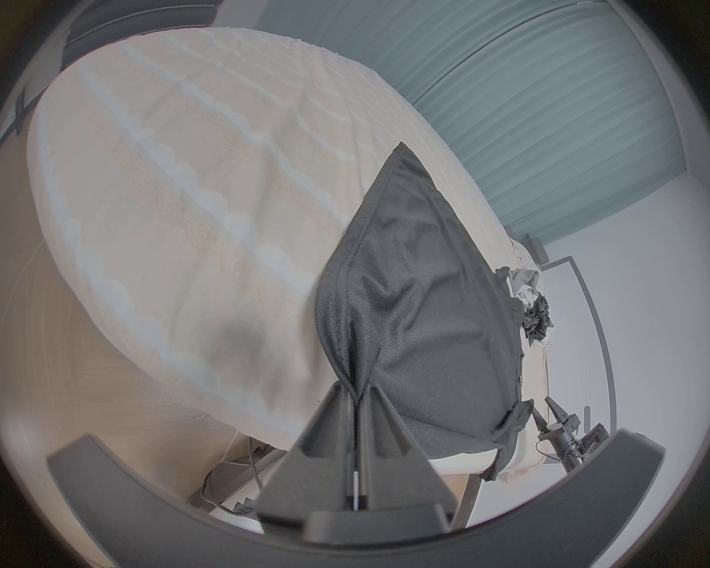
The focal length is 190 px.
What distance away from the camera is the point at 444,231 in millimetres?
271

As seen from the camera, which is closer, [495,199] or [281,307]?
[281,307]

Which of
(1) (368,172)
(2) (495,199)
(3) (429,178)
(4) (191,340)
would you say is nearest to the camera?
(4) (191,340)

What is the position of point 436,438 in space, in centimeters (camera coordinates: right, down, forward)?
(7.6, 14.1, 13.8)

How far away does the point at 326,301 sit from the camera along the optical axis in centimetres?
11.3

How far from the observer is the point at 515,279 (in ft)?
1.994

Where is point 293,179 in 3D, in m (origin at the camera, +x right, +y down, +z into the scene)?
(-0.049, -0.086, 0.141)

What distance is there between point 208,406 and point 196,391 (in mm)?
12

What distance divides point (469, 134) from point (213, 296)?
5.738ft

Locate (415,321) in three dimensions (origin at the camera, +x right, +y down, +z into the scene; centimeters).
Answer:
(5.5, 3.3, 16.5)

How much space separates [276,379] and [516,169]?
1.897m

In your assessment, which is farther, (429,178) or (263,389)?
(429,178)

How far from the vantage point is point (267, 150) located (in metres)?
0.132

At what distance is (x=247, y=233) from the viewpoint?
0.343 feet

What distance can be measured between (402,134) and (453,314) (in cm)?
42.3

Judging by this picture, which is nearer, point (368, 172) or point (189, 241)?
point (189, 241)

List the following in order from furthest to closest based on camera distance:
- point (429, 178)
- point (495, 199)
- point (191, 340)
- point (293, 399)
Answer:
point (495, 199) > point (429, 178) > point (293, 399) > point (191, 340)

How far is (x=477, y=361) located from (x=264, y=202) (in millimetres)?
302

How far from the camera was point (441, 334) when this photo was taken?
0.600ft

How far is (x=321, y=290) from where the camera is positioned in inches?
4.61

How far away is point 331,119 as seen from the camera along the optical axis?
8.17 inches

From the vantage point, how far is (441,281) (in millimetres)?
214

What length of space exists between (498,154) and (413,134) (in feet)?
4.067
